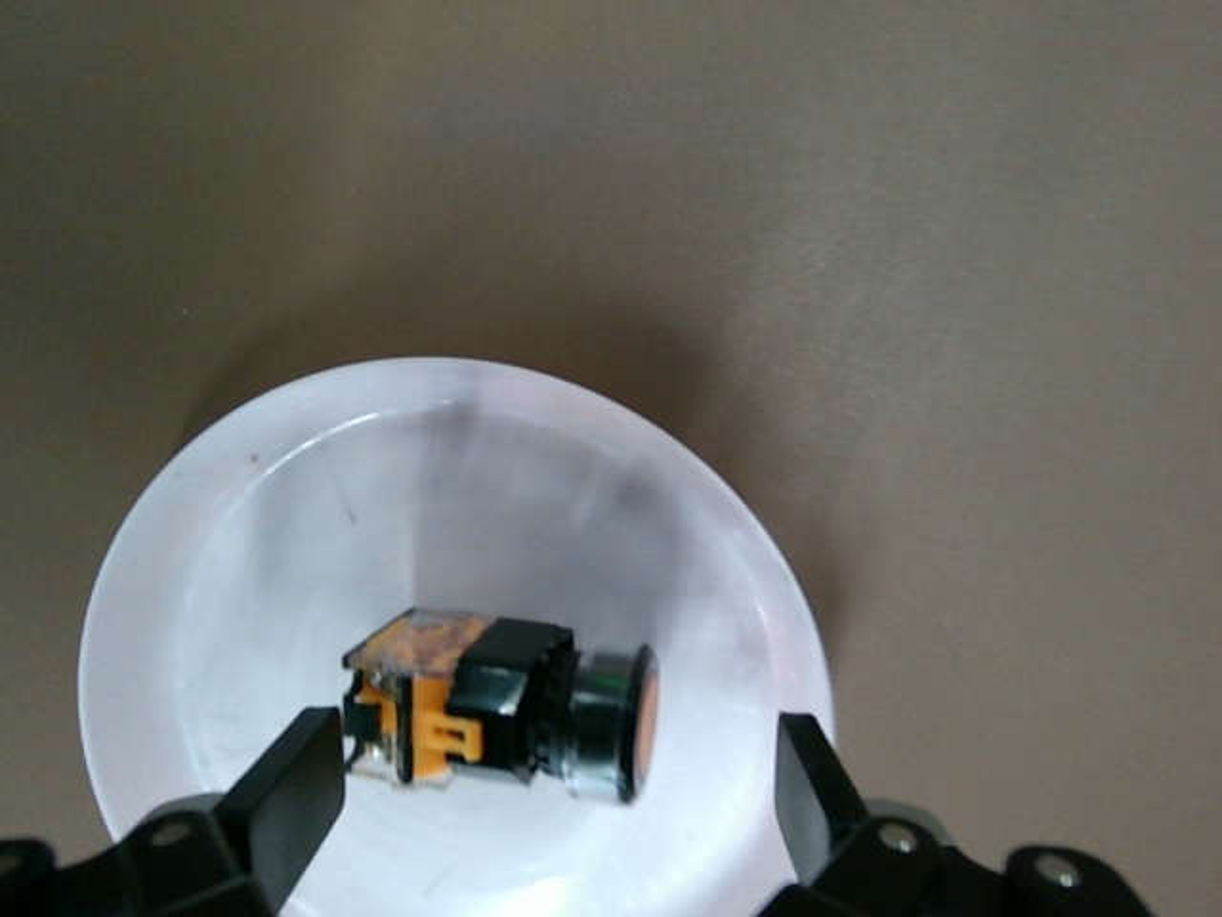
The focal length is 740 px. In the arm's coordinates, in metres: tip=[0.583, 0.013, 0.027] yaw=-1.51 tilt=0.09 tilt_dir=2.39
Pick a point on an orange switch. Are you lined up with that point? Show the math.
Orange switch: at (501, 703)
Where the gripper would land: (567, 730)
Offset right in the picture ≈ -0.013 m
Offset up in the picture ≈ 0.010 m
Picture right, in the arm's axes = (cos(yaw), sin(yaw)) = (cos(-1.51), sin(-1.51)) = (0.061, -0.998)
Picture up, in the arm's axes = (-sin(yaw), cos(yaw)) = (0.998, 0.061)
Move = offset right · picture right + offset up · picture up = -0.013 · (0.061, -0.998) + 0.010 · (0.998, 0.061) = (0.009, 0.014) m
Goal = tip + move = (0.583, 0.013) + (0.009, 0.014) = (0.592, 0.027) m
Length of the move = √(0.009² + 0.014²) = 0.017 m
Lined up (within 0.02 m)? 0.017 < 0.02, so yes
